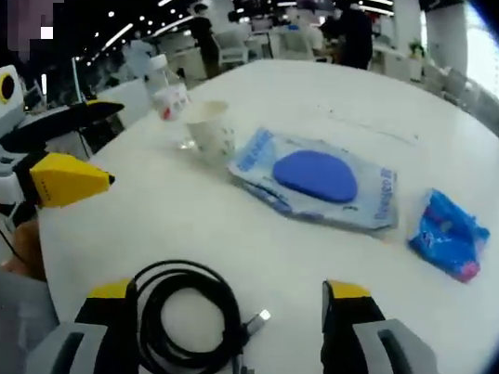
Q: Edge to edge, how wide is the cup?
A: 5.5 cm
Q: How far away from the viewer does the bottle sit?
A: 26.3 cm
